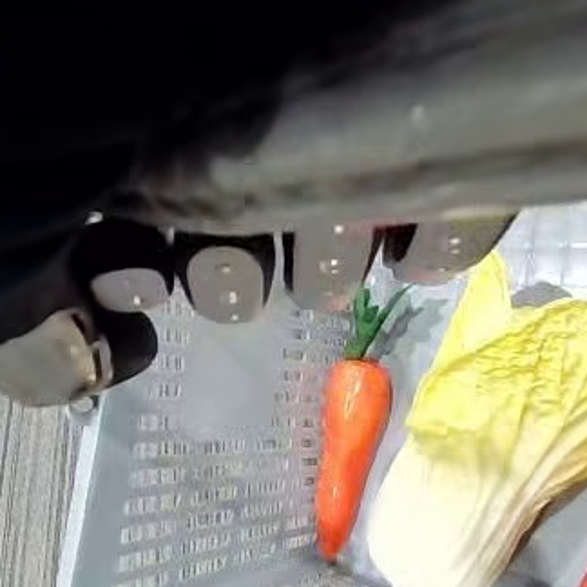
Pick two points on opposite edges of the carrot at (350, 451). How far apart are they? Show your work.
Actual size ≈ 16.3 cm
Opposite edges: (337, 552), (370, 304)
Size in pixels = sqrt((370 - 337)^2 + (552 - 304)^2) = 250 px
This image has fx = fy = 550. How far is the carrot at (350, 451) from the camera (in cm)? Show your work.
Distance from the camera = focal length * actual size / size in pixels = 550 * 16.3 / 250 = 35.9 cm
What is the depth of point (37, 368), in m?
0.095
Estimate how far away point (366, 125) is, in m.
0.057
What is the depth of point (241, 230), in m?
0.076
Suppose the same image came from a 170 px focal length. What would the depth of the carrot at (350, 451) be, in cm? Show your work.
Distance from the camera = focal length * actual size / size in pixels = 170 * 16.3 / 250 = 11.1 cm
